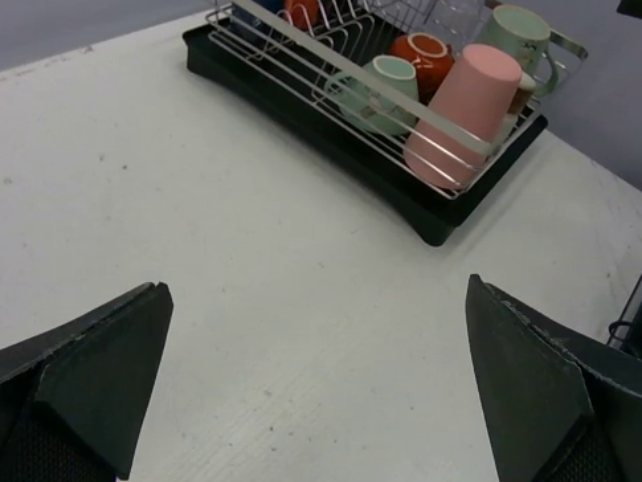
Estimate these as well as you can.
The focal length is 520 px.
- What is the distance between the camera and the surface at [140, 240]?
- 19.4 in or so.
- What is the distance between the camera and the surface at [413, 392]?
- 17.9 in or so.
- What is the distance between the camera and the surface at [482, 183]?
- 22.7 in or so.
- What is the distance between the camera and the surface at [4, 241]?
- 18.2 in or so.
